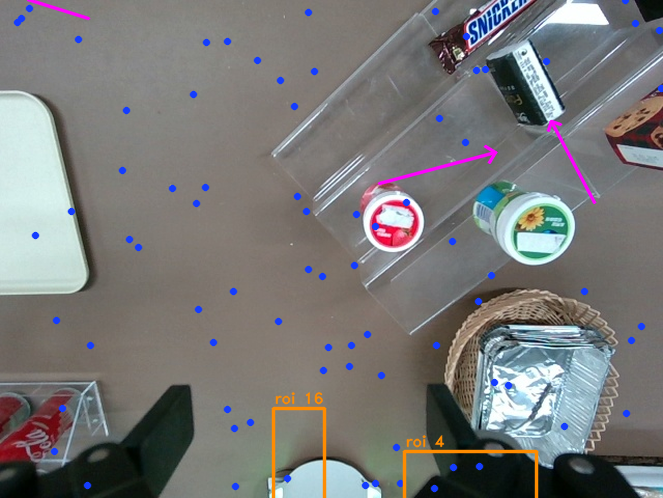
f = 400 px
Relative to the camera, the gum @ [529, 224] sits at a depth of 0.300 m.
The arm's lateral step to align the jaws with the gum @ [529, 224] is 0.155 m right.
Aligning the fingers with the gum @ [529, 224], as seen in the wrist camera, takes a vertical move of 0.053 m up.
